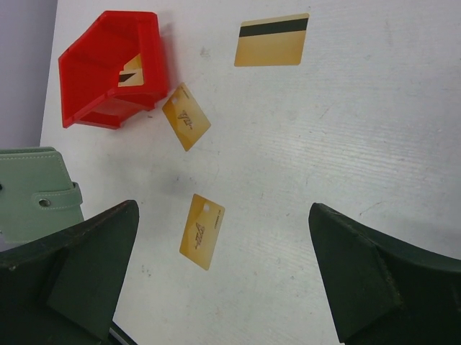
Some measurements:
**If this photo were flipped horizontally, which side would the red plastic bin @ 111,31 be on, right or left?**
right

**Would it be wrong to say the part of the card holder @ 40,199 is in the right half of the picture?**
yes

